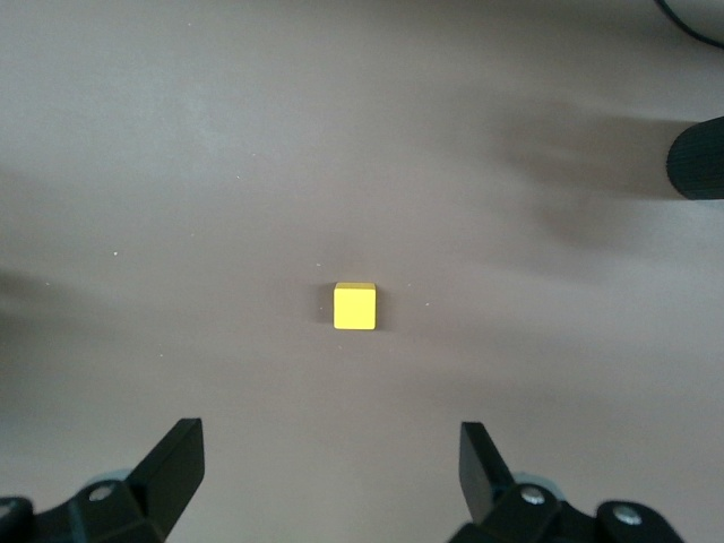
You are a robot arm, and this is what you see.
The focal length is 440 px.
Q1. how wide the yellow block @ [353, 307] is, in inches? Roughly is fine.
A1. 2 in

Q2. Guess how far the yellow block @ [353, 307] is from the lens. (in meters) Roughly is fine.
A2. 0.53 m

